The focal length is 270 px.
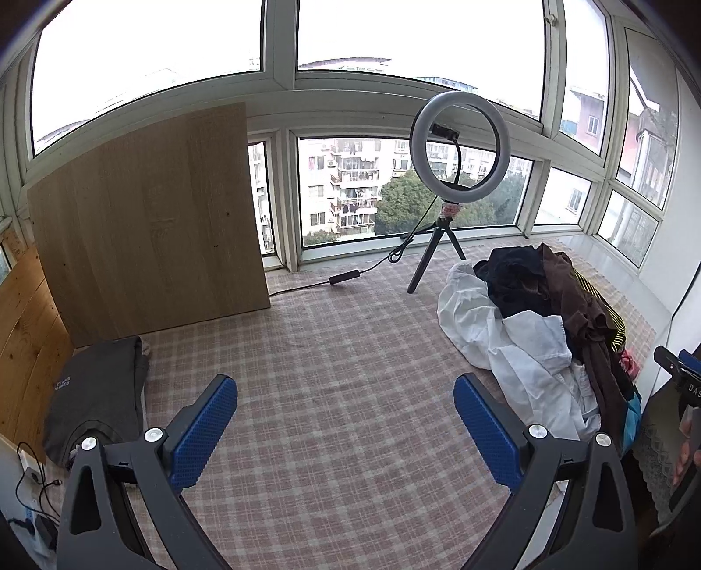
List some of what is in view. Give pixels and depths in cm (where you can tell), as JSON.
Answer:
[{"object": "wooden board", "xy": [149, 228], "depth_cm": 41.9}, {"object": "tripod", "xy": [456, 184]}, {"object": "checked cloth", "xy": [333, 395], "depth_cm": 43.9}, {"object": "folded dark grey garment", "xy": [97, 395]}]

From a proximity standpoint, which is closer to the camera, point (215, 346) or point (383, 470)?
point (383, 470)

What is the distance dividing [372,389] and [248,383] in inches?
8.84

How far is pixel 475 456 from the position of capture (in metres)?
0.341

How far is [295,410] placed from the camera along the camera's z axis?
0.417 metres

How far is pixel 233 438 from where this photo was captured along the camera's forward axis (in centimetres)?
37.1

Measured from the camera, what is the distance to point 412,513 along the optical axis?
0.936 feet

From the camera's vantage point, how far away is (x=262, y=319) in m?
0.571

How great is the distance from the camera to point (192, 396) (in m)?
0.414

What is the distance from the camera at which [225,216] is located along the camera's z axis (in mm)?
463

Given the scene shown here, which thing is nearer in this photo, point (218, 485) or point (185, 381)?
point (218, 485)

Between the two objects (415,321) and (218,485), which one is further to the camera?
(415,321)

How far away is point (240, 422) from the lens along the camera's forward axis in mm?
392

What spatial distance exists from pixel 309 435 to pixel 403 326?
28.7 cm

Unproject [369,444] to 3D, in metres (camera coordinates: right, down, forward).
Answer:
(0.035, 0.232, 0.372)

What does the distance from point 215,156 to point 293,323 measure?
36.8 centimetres

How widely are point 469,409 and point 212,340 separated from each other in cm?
54.8

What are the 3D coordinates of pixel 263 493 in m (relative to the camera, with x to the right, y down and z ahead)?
(-0.123, 0.290, 0.301)
